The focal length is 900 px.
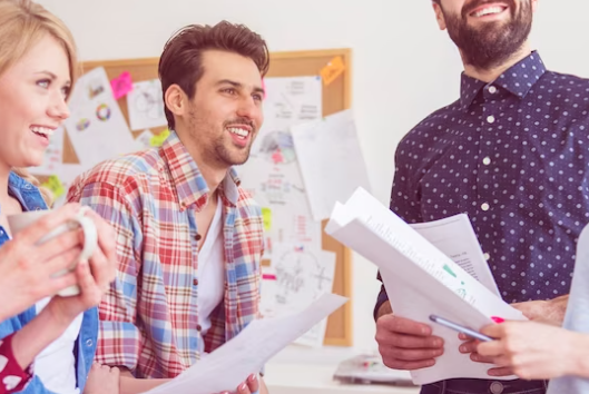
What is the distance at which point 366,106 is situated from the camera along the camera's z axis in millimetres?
2994

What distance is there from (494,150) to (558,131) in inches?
4.6

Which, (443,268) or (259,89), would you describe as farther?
(259,89)

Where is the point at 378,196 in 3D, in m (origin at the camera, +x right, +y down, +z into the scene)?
(0.27, 0.00, 2.95)

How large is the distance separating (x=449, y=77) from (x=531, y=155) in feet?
4.26

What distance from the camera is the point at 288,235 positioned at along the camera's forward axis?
120 inches

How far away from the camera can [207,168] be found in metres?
2.20

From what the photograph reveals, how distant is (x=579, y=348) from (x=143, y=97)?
2.37 m

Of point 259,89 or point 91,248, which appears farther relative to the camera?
point 259,89

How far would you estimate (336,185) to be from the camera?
3.01m

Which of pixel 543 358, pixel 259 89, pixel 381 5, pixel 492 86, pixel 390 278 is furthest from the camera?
pixel 381 5

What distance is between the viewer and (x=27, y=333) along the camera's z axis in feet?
3.69

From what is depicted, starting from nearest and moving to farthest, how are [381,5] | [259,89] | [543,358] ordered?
[543,358] → [259,89] → [381,5]

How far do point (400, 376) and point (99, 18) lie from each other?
1.67m

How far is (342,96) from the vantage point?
301cm

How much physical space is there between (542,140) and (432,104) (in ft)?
4.23

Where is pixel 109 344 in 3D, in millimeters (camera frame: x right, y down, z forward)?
(-365, 291, 1764)

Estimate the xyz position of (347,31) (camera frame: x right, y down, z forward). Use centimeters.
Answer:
(18, -54, 301)

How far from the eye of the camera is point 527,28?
175cm

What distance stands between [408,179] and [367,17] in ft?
4.18

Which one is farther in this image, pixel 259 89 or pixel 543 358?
pixel 259 89

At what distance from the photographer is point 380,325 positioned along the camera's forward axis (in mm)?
1525

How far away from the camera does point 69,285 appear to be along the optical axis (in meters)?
1.09
